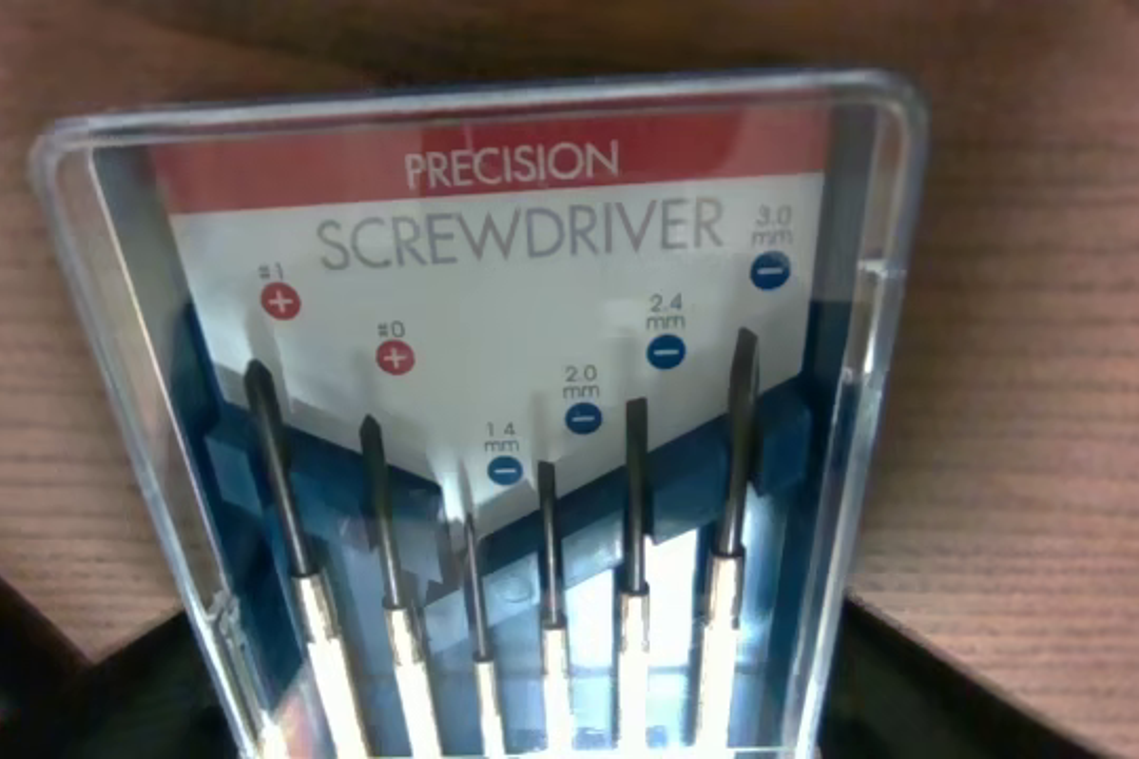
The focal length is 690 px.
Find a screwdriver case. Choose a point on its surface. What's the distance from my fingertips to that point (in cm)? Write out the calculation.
Where the fingertips would meet: at (526, 622), depth ≈ 9.5 cm
Screwdriver case: at (477, 308), depth ≈ 7.0 cm
Forward = object depth - fingertip depth = 7.0 - 9.5 = -2.5 cm
Right of the fingertips ≈ -0.5 cm
Down from the fingertips ≈ -4.1 cm
Straight-line distance = √(forward² + right² + down²) = √((-2.5)² + (-0.5)² + (-4.1)²) = 4.8 cm
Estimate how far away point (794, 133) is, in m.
0.064
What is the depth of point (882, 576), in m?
0.092
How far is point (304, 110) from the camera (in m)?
0.064
